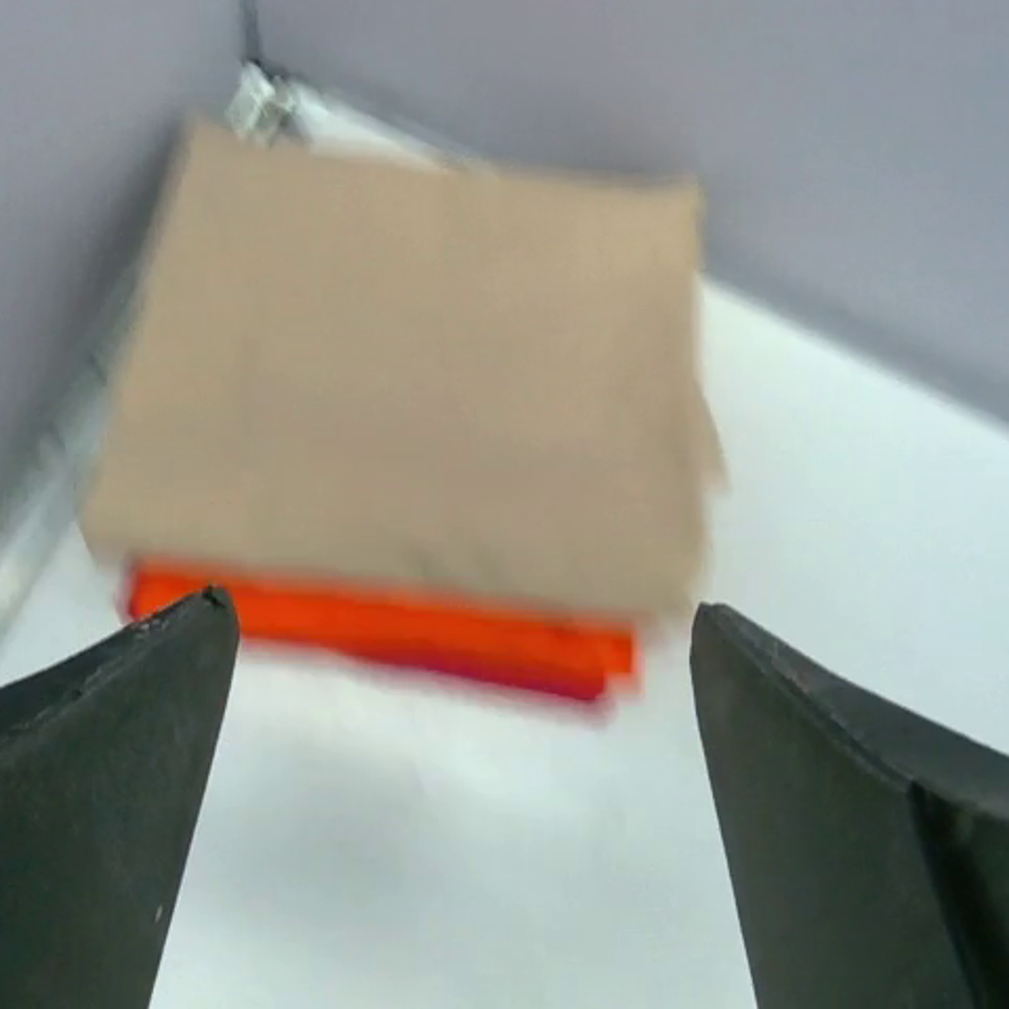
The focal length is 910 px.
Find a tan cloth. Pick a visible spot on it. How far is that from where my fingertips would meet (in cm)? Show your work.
Where the fingertips would meet: at (457, 619), depth ≈ 14.9 cm
Tan cloth: at (410, 400), depth ≈ 42.5 cm
Ahead = object depth - fingertip depth = 42.5 - 14.9 = 27.6 cm
Right of the fingertips ≈ -3.1 cm
Down from the fingertips ≈ -7.1 cm
Total distance = sqrt(ahead^2 + right^2 + down^2) = sqrt(27.6^2 + (-3.1)^2 + (-7.1)^2) = 28.7 cm
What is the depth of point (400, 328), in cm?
43.7
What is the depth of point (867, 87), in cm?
41.7
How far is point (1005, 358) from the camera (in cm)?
50.4
